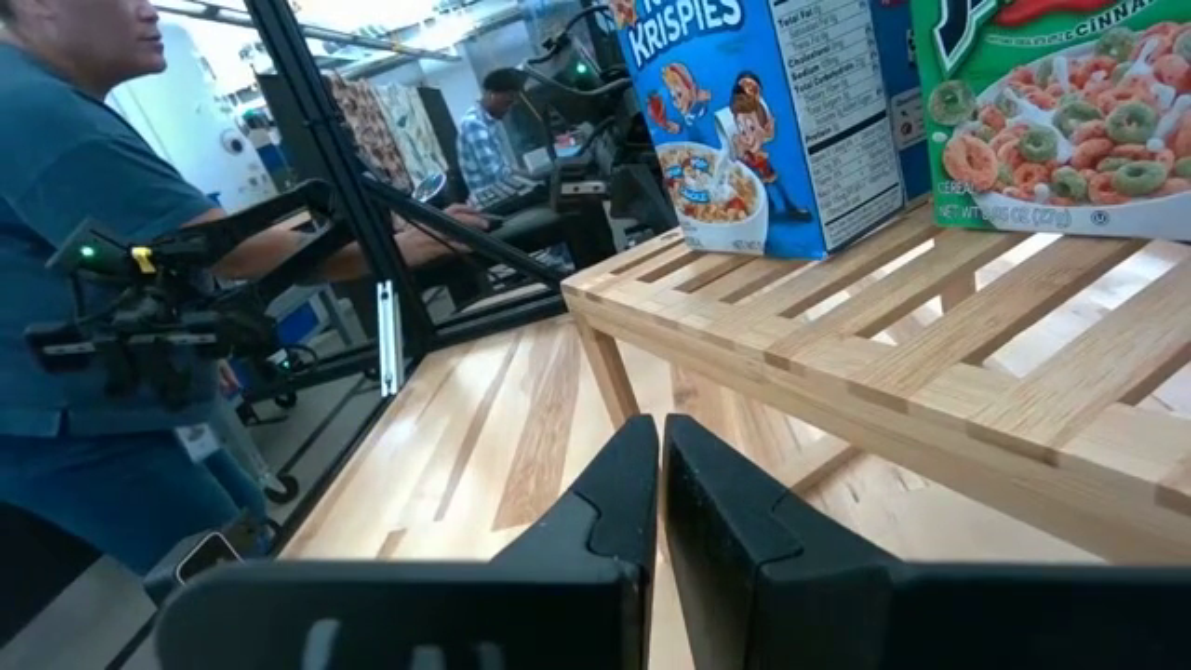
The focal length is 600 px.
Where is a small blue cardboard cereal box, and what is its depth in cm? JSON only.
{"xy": [758, 82], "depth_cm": 17.2}
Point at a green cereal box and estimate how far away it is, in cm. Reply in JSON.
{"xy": [1056, 75], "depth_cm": 13.4}
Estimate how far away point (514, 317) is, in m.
0.83
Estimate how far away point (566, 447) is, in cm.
45.7
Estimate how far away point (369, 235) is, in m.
0.74
